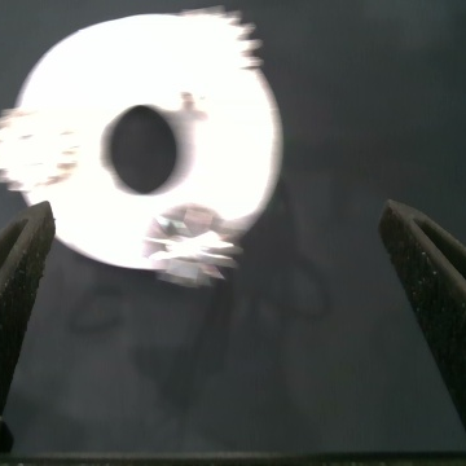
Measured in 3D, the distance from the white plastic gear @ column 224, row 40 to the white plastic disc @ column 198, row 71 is 21 mm.
